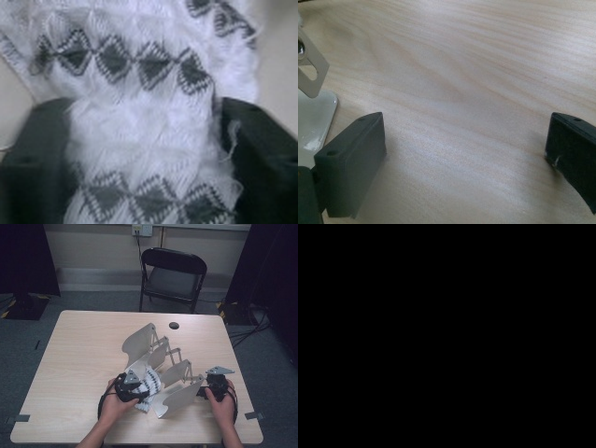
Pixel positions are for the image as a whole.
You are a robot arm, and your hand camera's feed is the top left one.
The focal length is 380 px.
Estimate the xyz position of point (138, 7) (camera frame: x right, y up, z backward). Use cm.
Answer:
(-0.3, 2.8, -10.4)

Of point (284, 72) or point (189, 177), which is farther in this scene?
point (284, 72)

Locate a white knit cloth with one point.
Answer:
(133, 126)

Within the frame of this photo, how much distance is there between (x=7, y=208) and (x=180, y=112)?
4.7 cm

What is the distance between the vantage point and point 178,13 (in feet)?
0.358

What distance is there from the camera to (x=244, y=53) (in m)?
0.120

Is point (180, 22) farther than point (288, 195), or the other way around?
point (180, 22)

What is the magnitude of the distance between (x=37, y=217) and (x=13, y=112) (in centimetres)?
5.5

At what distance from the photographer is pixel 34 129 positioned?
81 mm

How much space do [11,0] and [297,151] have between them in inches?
3.52

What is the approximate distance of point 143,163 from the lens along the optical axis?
0.085 meters

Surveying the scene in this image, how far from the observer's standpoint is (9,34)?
0.363 ft

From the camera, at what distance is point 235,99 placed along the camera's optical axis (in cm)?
10.2

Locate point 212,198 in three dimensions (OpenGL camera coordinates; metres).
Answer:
(0.013, -0.019, -0.085)

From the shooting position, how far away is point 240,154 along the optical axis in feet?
0.286

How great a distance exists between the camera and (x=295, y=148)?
0.079m

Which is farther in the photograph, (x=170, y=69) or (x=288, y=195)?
(x=170, y=69)

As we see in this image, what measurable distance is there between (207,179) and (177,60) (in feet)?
0.102
